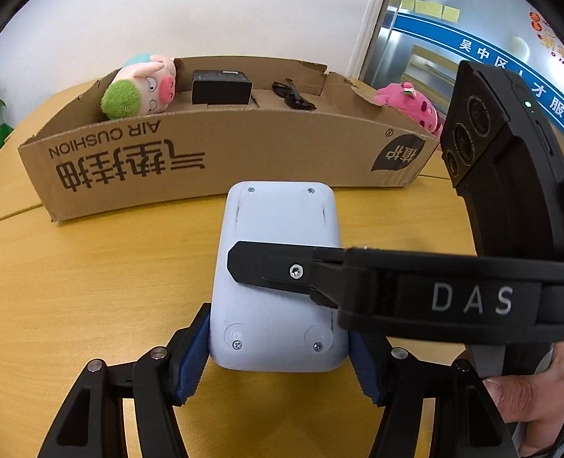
Seen from the camera, the surface at [199, 88] lies at a depth of 12.2in.
The picture puts the surface at [163, 98] at a depth of 10.1in.
Measured from the camera, the closer of the surface at [417, 346] and the surface at [354, 127] is the surface at [417, 346].
